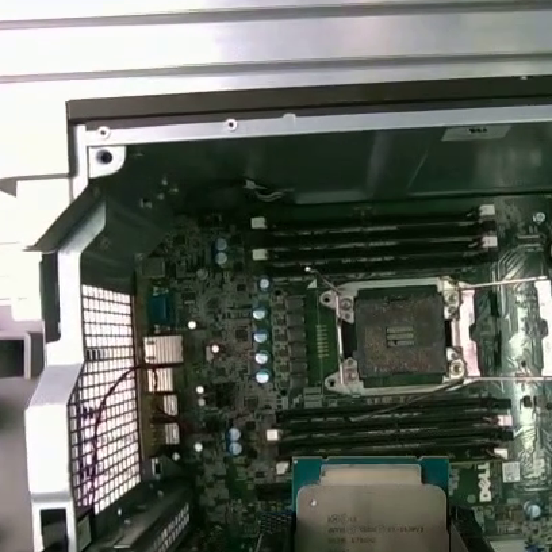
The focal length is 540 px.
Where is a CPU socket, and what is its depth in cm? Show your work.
Location: (405, 341)
Opposite edges: (337, 340), (469, 332)
Span in the image = √((469 - 337)² + (340 - 332)²) = 132 px
Physical span ≈ 8.6 cm
Distance = focal length · physical span / span in the image = 540 · 8.6 / 132 = 35.2 cm
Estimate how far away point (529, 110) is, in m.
0.211
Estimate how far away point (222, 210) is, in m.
0.356
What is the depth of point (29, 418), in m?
0.203
